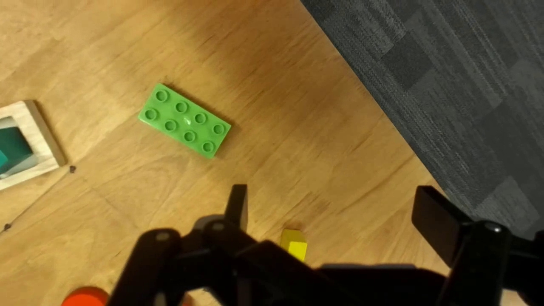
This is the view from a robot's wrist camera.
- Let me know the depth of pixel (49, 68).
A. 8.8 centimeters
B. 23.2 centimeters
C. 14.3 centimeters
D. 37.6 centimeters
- B.
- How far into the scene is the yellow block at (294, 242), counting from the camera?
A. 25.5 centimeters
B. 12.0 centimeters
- A.
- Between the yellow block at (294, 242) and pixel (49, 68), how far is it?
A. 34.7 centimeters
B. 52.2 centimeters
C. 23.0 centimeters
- C.
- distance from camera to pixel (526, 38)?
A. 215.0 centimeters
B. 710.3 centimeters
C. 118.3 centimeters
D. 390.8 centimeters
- C.
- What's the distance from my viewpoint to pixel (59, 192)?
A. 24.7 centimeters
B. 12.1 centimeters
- A.
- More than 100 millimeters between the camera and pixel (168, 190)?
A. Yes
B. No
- A.
